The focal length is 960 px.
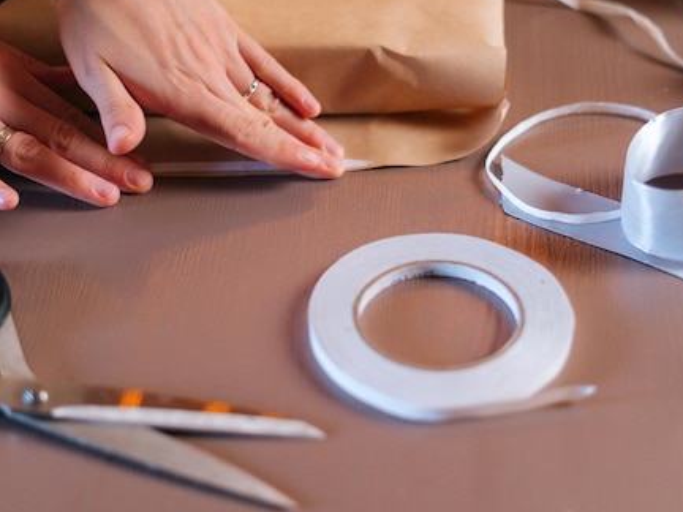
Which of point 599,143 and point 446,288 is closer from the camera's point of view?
point 446,288

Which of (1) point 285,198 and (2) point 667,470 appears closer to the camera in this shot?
(2) point 667,470

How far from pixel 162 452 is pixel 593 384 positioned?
0.72 feet

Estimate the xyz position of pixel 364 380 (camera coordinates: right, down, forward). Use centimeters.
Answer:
(1, 6, 48)

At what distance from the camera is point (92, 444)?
46 cm

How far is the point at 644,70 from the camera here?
2.39 feet

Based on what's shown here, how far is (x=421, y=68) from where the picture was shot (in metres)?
0.66

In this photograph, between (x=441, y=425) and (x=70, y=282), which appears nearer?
(x=441, y=425)

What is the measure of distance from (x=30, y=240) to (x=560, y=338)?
1.07ft

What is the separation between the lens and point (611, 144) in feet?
2.16

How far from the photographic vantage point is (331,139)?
65 centimetres

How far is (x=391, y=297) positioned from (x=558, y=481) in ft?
0.47

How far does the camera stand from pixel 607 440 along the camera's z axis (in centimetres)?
47

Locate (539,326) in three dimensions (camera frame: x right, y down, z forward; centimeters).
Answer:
(10, 4, 51)

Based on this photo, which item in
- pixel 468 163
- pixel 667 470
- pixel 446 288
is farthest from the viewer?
pixel 468 163

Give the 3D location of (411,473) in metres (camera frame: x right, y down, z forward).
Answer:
(0.03, 0.10, 0.45)

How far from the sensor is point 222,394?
1.62 ft

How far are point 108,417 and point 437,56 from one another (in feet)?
1.10

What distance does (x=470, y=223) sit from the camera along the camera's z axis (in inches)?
23.5

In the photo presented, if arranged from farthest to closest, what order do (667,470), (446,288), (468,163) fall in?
(468,163) > (446,288) > (667,470)

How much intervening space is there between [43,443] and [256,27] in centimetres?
34

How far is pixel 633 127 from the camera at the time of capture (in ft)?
2.20

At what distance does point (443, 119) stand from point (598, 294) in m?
0.20
